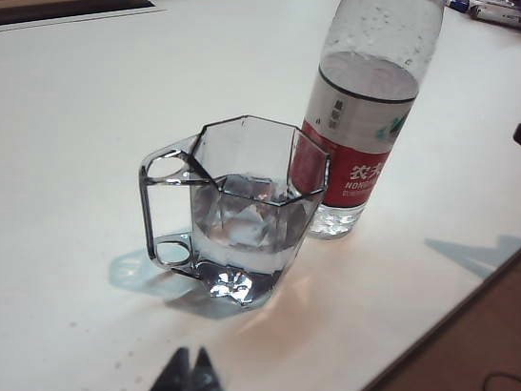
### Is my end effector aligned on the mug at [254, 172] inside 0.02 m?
no

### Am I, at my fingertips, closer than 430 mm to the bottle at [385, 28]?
yes

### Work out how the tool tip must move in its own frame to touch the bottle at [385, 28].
right: 0.090 m / up: 0.043 m / forward: 0.187 m

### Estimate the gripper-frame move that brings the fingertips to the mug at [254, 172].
right: 0.021 m / down: 0.048 m / forward: 0.193 m

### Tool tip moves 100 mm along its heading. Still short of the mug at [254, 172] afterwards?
yes

